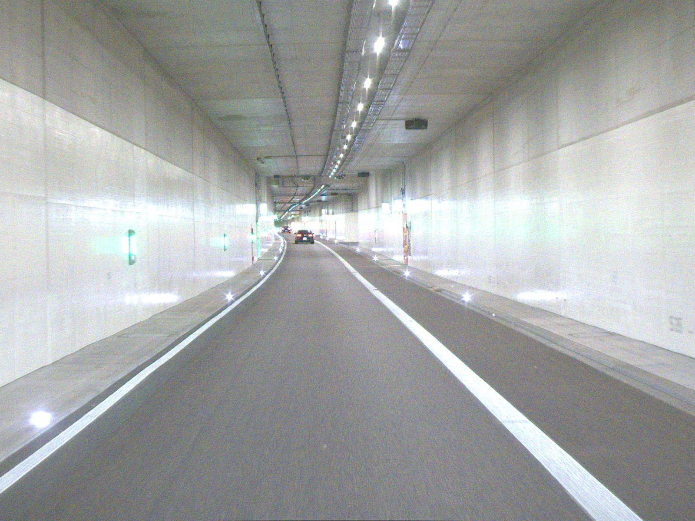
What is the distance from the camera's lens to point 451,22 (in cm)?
2438

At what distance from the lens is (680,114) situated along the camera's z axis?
18.6 m

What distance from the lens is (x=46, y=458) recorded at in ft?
33.6

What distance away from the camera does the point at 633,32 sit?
21.4 metres

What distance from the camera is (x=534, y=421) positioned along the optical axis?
1267cm

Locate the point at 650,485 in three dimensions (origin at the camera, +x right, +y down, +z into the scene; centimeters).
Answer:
(192, 142, 947)

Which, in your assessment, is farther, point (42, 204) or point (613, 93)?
point (613, 93)

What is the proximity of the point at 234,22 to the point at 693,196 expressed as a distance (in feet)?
28.9

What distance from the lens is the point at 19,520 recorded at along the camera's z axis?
803 cm

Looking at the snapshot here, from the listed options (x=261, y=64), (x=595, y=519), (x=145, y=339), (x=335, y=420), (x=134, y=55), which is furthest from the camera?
(x=261, y=64)

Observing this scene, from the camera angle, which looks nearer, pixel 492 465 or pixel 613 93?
pixel 492 465

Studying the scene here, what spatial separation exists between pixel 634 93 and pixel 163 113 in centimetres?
977

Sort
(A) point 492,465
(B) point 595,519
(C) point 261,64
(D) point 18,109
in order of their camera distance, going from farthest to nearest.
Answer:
(C) point 261,64, (D) point 18,109, (A) point 492,465, (B) point 595,519

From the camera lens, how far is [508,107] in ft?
120

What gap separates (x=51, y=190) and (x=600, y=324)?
436 inches

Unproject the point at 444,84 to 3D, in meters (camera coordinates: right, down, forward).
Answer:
(2.22, -4.02, 34.10)

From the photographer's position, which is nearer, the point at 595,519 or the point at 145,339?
the point at 595,519

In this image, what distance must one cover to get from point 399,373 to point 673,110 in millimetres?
5215

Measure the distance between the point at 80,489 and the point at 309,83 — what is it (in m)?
24.9

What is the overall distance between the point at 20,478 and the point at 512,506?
10.2 feet

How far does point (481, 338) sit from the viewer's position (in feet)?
74.6

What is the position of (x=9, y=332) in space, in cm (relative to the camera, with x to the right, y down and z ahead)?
(-329, 69, 1447)

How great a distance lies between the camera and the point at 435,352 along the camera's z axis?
20.0m
